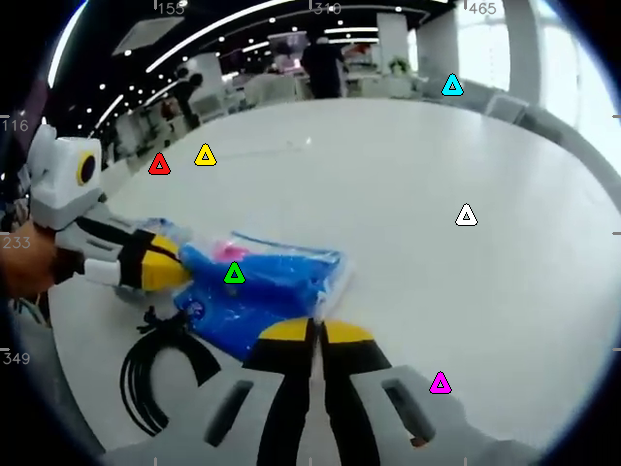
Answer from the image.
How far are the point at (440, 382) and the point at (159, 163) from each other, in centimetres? It comes to 85.9 cm.
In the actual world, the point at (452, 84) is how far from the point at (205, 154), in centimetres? 261.1 cm or so.
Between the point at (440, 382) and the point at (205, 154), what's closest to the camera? It looks like the point at (440, 382) is nearer.
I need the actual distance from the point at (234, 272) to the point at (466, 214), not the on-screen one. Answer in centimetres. Straight line: 23.9 cm.
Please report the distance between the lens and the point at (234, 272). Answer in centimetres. I'd say 13.7 cm.
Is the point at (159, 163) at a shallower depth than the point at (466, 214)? no
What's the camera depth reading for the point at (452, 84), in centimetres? Maybe 152.1 cm.
